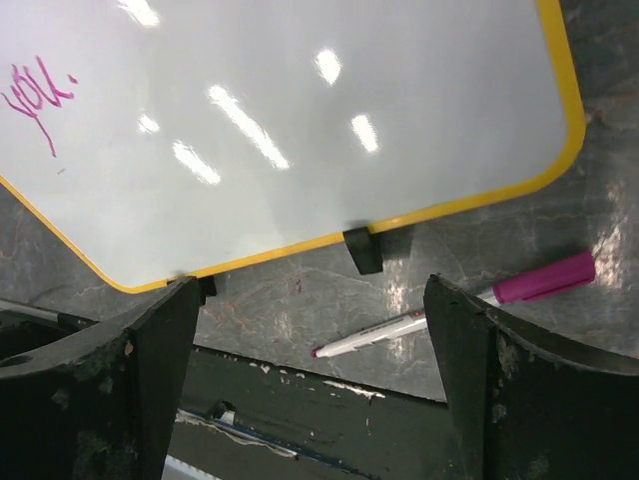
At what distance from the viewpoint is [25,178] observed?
26.2cm

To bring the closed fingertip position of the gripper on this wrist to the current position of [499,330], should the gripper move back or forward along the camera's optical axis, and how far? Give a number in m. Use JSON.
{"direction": "back", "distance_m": 0.054}

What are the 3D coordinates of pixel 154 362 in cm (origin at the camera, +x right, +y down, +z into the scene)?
(-4.5, 3.4, 10.7)

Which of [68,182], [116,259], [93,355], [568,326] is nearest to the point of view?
[93,355]

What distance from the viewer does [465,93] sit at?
5.76 inches

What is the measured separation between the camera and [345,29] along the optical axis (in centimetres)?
14.4

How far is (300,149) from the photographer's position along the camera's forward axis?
7.24 inches

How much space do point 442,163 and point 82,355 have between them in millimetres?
146

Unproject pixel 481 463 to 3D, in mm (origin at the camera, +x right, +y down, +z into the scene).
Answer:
(43, 59, 102)

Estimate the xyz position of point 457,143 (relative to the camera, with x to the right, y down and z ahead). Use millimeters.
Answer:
(57, -40, 160)

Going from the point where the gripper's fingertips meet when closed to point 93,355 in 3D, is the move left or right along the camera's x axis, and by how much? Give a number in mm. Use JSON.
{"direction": "left", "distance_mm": 45}

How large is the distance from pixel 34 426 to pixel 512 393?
0.301 ft

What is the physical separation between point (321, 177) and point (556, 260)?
0.119 m

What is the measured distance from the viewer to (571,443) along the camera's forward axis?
0.222 ft

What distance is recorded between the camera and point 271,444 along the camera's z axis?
0.299 m

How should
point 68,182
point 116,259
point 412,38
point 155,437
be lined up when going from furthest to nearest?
point 116,259
point 68,182
point 412,38
point 155,437

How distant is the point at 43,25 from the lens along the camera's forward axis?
6.92 inches

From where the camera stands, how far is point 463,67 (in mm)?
141

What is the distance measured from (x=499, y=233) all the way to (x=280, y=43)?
0.137 m

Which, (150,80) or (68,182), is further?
(68,182)

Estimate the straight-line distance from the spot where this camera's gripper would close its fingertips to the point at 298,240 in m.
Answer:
0.075

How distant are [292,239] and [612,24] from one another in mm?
175

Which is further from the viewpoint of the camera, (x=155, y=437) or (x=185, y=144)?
(x=185, y=144)

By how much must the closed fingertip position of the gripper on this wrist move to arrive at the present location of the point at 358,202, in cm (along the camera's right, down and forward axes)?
(2.3, -3.7, 4.4)

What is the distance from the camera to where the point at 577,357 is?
0.076 meters

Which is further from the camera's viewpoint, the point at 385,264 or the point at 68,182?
the point at 68,182

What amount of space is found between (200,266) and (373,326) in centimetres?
12.4
